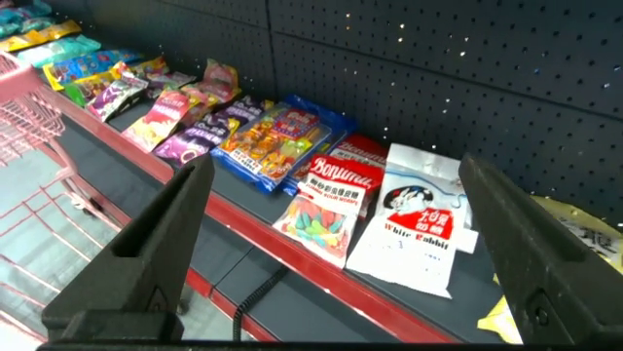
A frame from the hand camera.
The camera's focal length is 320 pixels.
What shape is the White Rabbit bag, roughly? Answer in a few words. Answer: Roughly rectangular
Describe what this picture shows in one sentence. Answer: A gripper with two dark fingers is over a store-style shelf of colorful candy and snack bags, with a pink wire shopping cart at the left.
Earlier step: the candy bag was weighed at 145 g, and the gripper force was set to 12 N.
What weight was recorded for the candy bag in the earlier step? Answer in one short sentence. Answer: The candy bag was recorded at 145 g.
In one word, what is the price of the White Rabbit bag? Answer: Unknown
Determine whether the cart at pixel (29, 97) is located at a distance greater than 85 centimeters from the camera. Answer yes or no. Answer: No
